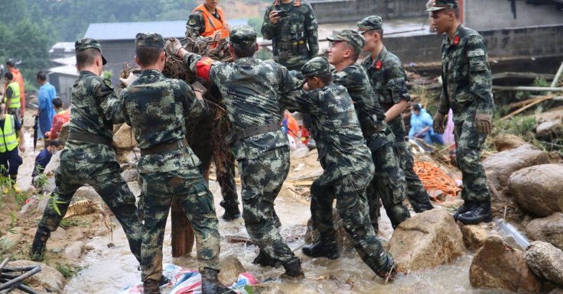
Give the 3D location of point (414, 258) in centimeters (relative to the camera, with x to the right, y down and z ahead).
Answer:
(122, 102, 583)

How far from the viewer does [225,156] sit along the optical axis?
6.42 meters

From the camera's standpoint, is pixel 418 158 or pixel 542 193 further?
pixel 418 158

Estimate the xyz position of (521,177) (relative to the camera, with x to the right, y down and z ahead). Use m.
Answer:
(2.50, 0.32, 6.66)

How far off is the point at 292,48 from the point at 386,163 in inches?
116

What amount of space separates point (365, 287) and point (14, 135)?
715 cm

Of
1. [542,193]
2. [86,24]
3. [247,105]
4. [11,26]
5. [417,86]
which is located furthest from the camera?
[86,24]

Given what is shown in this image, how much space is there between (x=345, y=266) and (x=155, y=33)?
2.80 metres

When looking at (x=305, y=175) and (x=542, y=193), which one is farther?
(x=305, y=175)

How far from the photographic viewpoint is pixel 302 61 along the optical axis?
28.5 feet

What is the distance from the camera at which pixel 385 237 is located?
22.7 ft

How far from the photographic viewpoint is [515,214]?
23.0 feet

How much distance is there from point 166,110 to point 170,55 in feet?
3.11

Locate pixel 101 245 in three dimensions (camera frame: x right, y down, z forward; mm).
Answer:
(-2024, 1109, 7176)

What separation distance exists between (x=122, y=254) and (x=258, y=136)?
7.94ft

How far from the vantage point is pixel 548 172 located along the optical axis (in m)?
6.42

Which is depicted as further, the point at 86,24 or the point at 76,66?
the point at 86,24

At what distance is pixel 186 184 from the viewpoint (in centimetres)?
514

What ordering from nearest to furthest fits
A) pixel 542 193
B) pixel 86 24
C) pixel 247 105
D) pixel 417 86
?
pixel 247 105 → pixel 542 193 → pixel 417 86 → pixel 86 24

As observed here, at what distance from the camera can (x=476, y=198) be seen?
6500mm

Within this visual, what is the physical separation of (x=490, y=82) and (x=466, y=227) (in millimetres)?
1479

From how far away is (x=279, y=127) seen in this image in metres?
5.54

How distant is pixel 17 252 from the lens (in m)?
6.50
